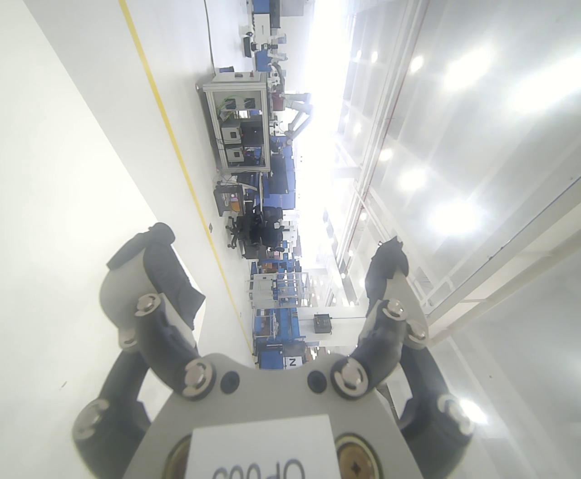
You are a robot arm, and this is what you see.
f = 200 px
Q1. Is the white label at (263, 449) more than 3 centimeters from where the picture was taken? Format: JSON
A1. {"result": true}

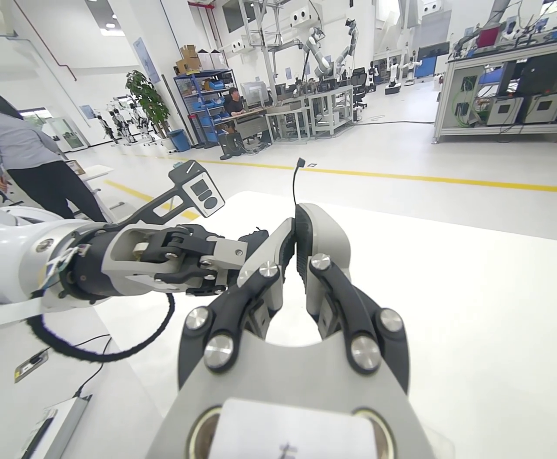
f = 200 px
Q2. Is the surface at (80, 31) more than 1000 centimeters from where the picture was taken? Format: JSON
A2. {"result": false}

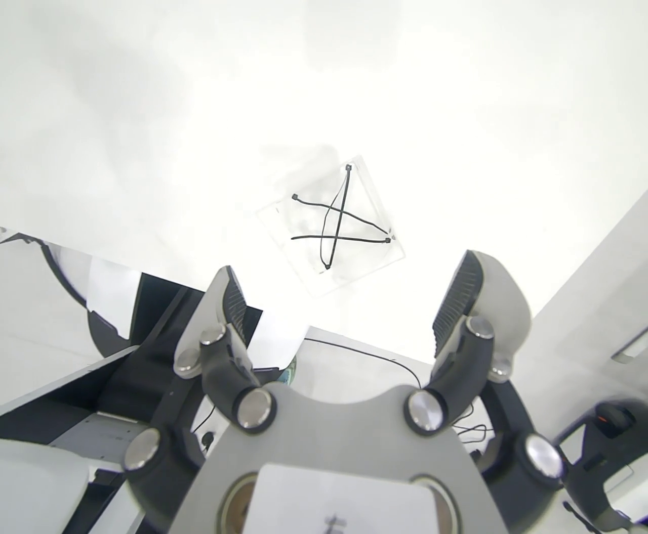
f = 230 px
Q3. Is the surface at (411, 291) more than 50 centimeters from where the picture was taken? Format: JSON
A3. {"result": false}

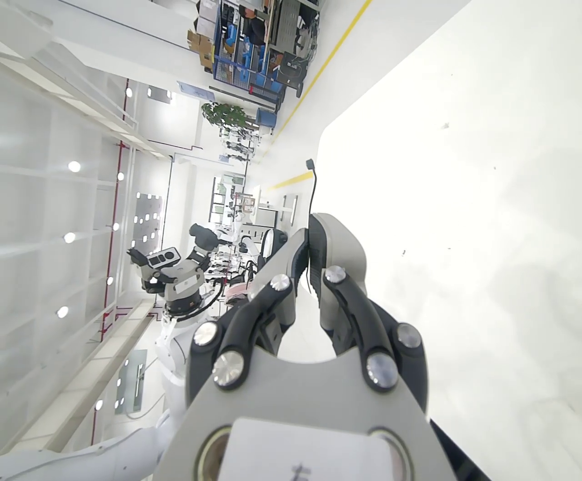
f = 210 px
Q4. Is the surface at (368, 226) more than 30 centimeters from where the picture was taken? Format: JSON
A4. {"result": true}

